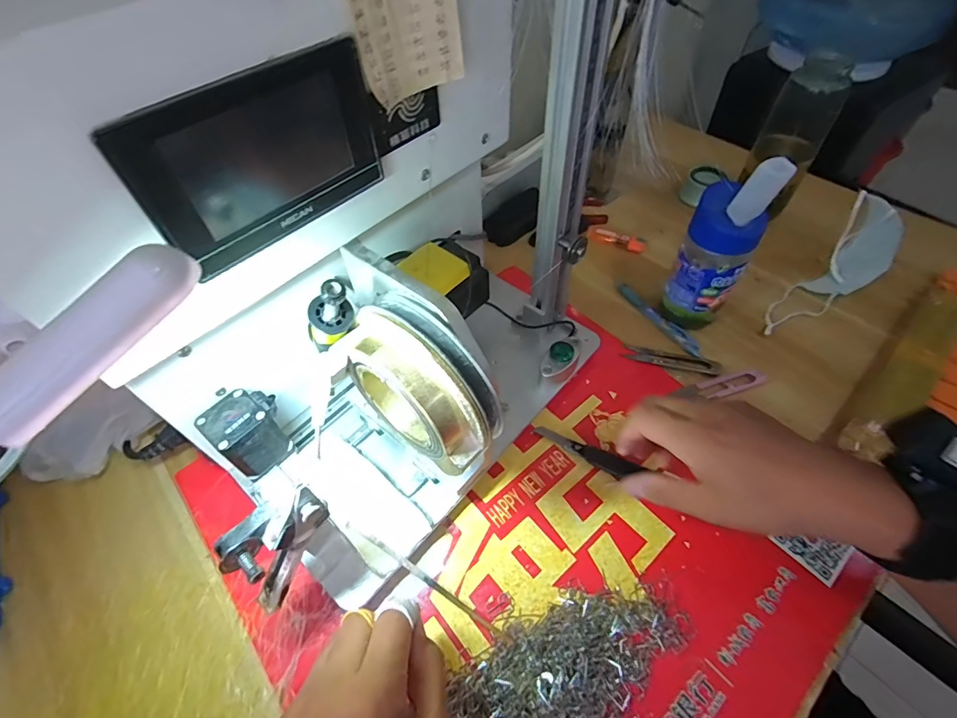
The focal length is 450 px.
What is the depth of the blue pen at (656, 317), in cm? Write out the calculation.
Edge pixels: (619, 284), (701, 355)
True span across the line of sight ≈ 12.6 cm
Span in pixels = √((701 - 619)² + (355 - 284)²) = 108 px
Depth = focal length · true span / span in pixels = 450 · 12.6 / 108 = 52.5 cm
